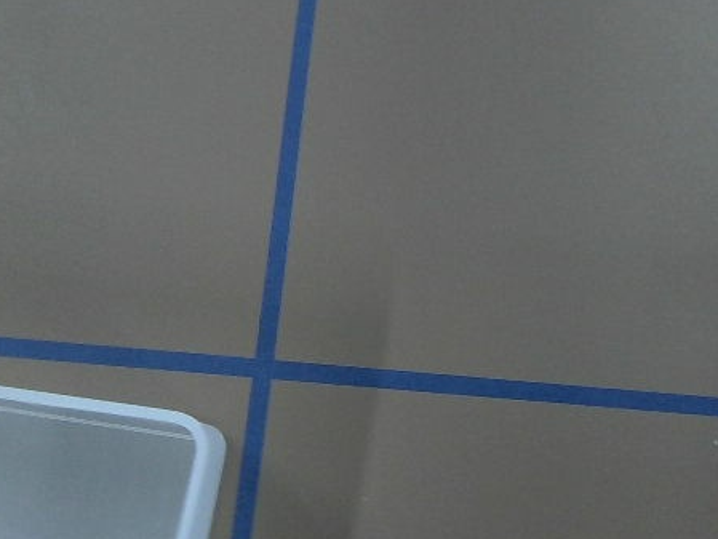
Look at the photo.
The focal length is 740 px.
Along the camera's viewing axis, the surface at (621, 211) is 404 mm out.
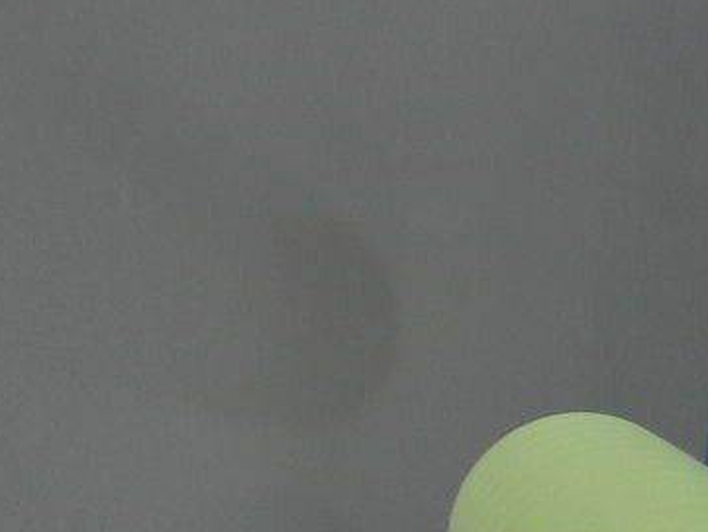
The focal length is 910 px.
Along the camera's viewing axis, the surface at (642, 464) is 186 mm out.
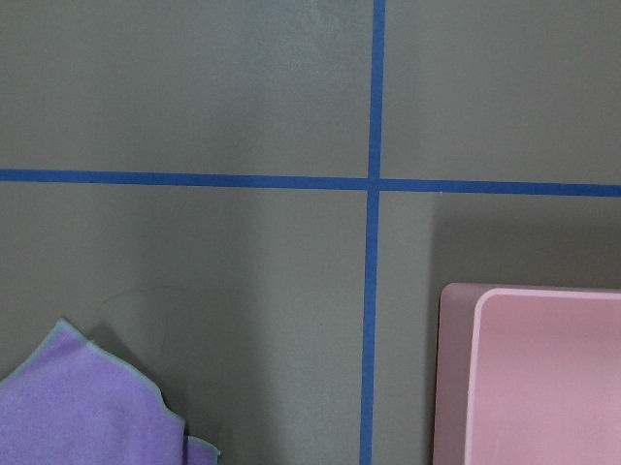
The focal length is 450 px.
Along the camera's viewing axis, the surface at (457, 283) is 357 mm out.
